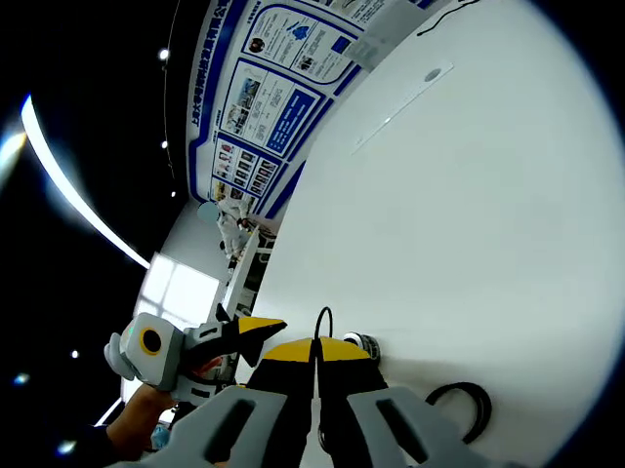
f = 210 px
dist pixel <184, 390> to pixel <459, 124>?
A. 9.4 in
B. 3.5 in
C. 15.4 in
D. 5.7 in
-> C. 15.4 in
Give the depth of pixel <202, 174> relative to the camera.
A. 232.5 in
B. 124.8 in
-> B. 124.8 in
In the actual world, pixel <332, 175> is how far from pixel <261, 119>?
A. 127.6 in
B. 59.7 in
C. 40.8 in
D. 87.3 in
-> D. 87.3 in
